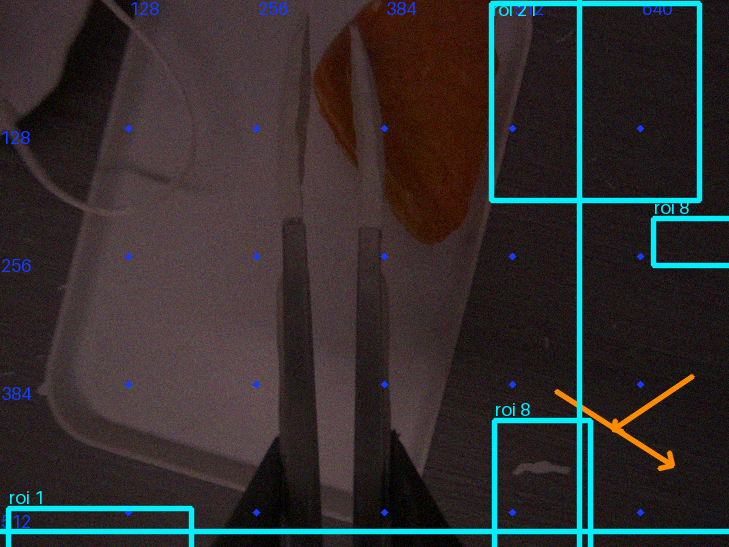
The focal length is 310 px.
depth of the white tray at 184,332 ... 175 mm
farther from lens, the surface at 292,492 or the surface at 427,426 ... The surface at 427,426
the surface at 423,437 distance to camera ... 181 mm
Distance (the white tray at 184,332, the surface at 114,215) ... 76 mm
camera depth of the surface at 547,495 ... 196 mm
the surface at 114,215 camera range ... 168 mm
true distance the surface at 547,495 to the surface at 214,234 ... 251 mm
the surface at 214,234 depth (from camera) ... 177 mm
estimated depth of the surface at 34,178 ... 170 mm
